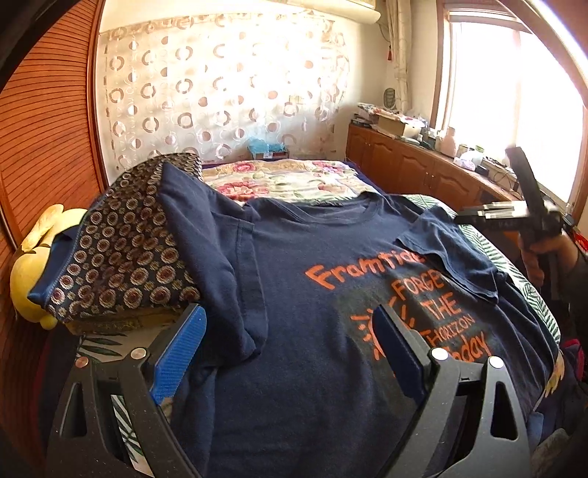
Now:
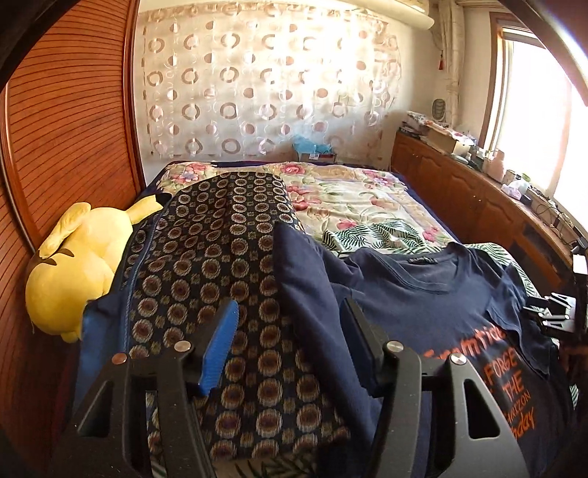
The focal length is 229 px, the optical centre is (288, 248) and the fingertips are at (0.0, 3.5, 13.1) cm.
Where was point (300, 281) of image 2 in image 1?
[172, 191]
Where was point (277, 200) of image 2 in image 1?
[187, 167]
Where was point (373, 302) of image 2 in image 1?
[264, 231]
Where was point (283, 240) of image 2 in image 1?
[167, 174]
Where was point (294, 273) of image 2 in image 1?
[168, 187]
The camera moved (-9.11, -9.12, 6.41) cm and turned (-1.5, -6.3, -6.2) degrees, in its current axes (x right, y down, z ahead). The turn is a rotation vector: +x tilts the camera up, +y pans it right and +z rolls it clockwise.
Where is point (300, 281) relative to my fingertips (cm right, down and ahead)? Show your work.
In image 1: (172, 191)
Lens distortion: too large to triangulate
Depth ≈ 14.1 cm
Right of the camera = (x - centre x) · depth / focal length = (300 - 288) · 14.1 / 229 = 0.7 cm
Down from the camera = (y - centre y) · depth / focal length = (281 - 248) · 14.1 / 229 = 2.0 cm
From the fingertips = (right, down, depth) - fingertips = (0.7, 2.0, 14.1) - (0.0, 3.5, 13.1) = (0.7, -1.5, 1.0) cm
Would closing now pinch that exact spot? maybe
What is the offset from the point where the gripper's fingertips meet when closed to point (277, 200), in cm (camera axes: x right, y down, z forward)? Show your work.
In image 1: (187, 167)
Lens distortion: too large to triangulate
Depth ≈ 24.5 cm
Right of the camera = (x - centre x) · depth / focal length = (277 - 288) · 24.5 / 229 = -1.2 cm
Down from the camera = (y - centre y) · depth / focal length = (200 - 248) · 24.5 / 229 = -5.1 cm
From the fingertips = (right, down, depth) - fingertips = (-1.2, -5.1, 24.5) - (0.0, 3.5, 13.1) = (-1.2, -8.6, 11.4) cm
Would closing now pinch that exact spot? no
